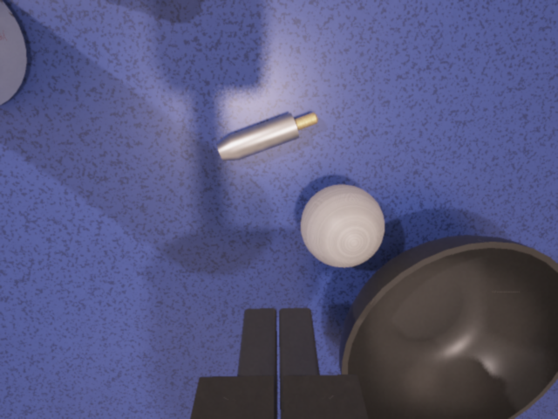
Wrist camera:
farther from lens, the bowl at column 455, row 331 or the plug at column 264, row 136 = the bowl
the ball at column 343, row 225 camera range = 15.7 centimetres
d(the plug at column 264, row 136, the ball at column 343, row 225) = 5.3 centimetres
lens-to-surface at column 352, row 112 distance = 17.8 centimetres
